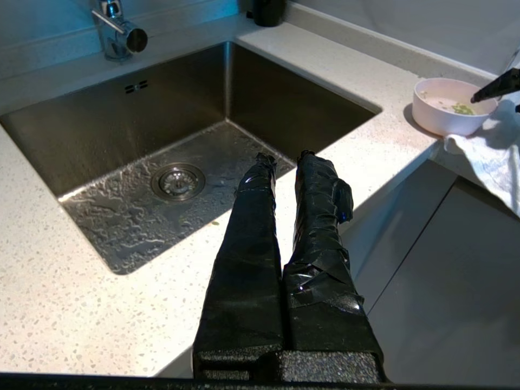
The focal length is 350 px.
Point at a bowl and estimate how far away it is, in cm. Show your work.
Pixel: (447, 115)
Endpoints: (413, 103), (490, 113)
Size in pixels = √((490 − 413)² + (113 − 103)²) = 78 px
True size ≈ 11.6 cm
Distance from the camera = focal length × true size / size in pixels = 350 × 11.6 / 78 = 52.1 cm
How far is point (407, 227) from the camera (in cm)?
68.6
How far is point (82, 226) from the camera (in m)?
0.66
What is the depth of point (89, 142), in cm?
67.8
